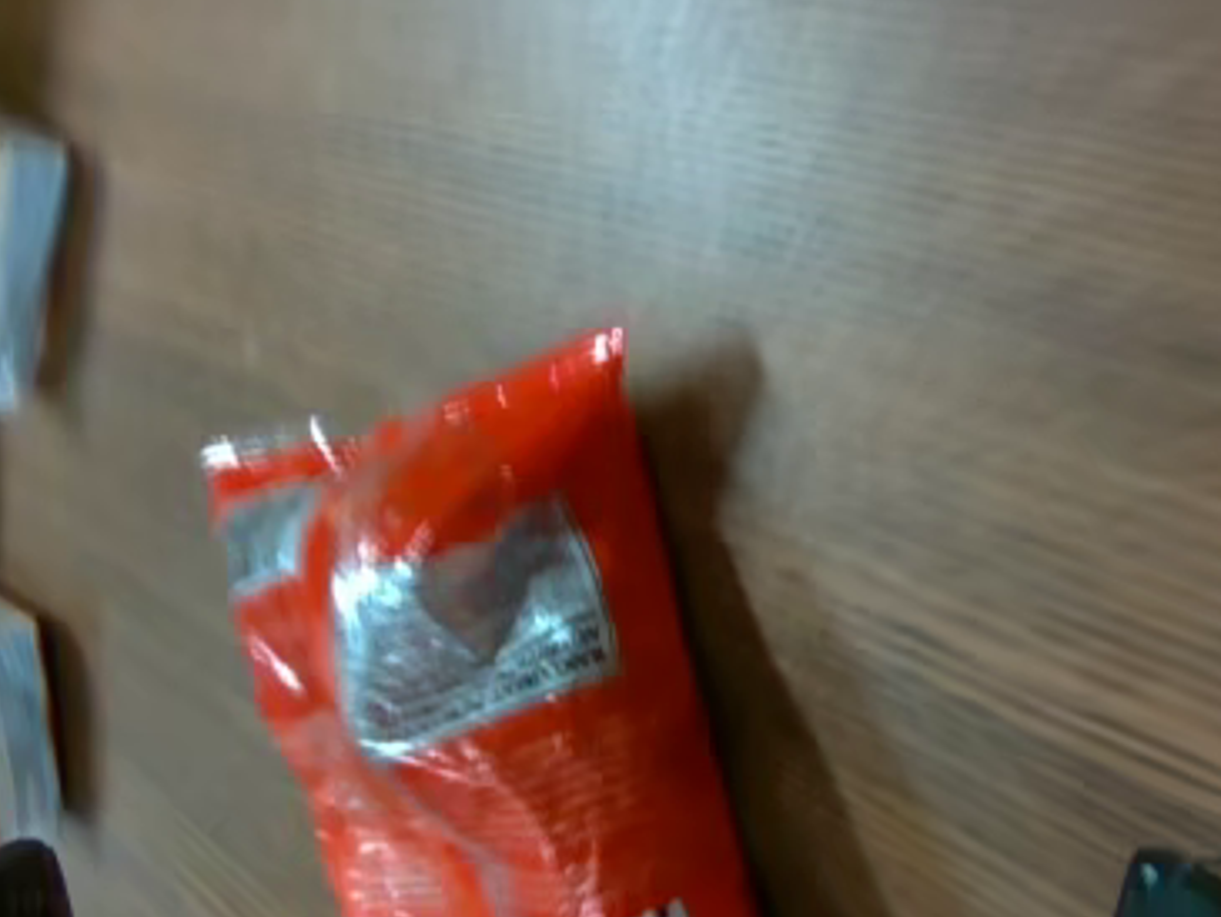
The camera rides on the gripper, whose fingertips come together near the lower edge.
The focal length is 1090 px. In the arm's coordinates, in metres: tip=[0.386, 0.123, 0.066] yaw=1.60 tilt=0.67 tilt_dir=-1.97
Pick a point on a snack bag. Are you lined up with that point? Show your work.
Snack bag: at (449, 570)
Where the gripper would land if lowered straight down: (905, 669)
Offset right in the image ~ -0.057 m
Offset up in the image ~ 0.014 m
Image right, in the arm's axes = (cos(yaw), sin(yaw)) = (cos(1.60), sin(1.60)) = (-0.029, 1.000)
Image up, in the arm's axes = (-sin(yaw), cos(yaw)) = (-1.000, -0.029)
Move = offset right * image right + offset up * image up = -0.057 * (-0.029, 1.000) + 0.014 * (-1.000, -0.029) = (-0.012, -0.057) m
New position = tip + move = (0.386, 0.123) + (-0.012, -0.057) = (0.374, 0.066) m
Length of the move = sqrt((-0.012)**2 + (-0.057)**2) = 0.058 m
Lined up (within 0.02 m)? 0.058 >= 0.02, so no
